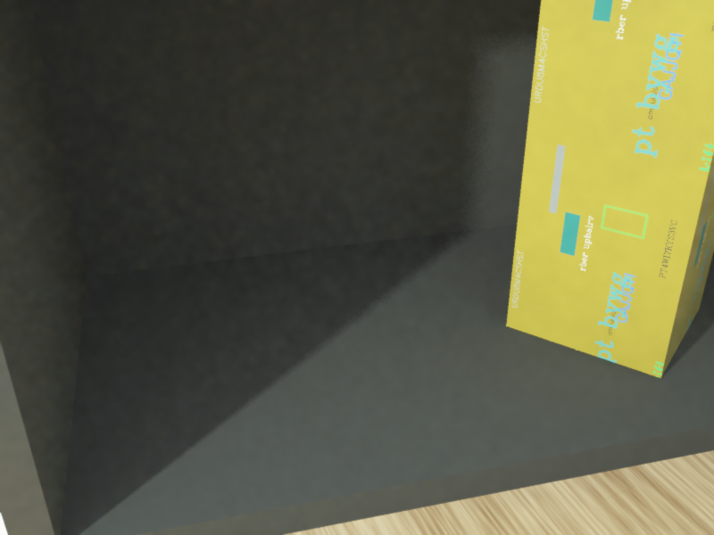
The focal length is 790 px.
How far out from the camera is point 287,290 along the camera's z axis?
1.416 ft

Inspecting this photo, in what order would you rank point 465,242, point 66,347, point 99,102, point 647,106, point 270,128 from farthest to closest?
point 465,242 > point 270,128 > point 99,102 > point 66,347 > point 647,106

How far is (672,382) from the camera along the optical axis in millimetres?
359

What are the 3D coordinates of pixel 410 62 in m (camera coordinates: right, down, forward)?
(0.029, -0.112, 0.431)

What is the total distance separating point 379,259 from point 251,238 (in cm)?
7.6

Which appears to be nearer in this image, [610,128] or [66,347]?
[610,128]

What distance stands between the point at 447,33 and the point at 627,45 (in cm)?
13.9

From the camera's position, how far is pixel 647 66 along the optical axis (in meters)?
0.307

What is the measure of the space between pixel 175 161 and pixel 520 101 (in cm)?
20.1

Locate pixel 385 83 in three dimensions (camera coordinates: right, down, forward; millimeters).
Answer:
(15, -102, 433)

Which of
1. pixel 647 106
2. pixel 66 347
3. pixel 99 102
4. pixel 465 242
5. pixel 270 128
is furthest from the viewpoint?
pixel 465 242

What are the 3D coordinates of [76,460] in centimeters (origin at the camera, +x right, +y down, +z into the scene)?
(-11.3, 7.8, 31.7)

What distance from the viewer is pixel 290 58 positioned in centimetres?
41.4

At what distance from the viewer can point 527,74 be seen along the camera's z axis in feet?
1.481

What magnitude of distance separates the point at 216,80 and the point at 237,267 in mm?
107

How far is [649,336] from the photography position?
0.355 metres

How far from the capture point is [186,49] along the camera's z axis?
399mm

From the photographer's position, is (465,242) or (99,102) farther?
(465,242)

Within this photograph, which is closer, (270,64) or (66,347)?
(66,347)

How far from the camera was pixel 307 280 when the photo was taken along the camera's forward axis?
1.445ft

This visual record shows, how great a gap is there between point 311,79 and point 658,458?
0.254 metres

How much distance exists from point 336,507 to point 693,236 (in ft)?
0.596

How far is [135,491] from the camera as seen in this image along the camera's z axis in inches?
11.90
